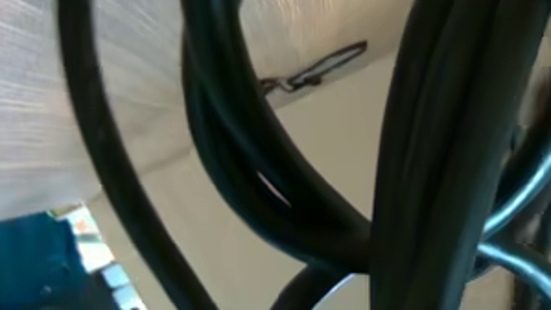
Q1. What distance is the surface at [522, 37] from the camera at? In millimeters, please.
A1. 68

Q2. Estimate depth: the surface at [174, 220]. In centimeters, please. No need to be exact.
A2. 100

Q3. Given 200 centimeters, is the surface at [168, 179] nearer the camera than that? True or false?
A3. true

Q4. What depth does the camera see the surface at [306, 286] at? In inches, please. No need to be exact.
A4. 4

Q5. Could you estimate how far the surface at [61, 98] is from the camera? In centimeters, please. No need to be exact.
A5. 38

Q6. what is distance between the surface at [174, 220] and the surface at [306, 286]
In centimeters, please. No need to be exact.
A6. 92

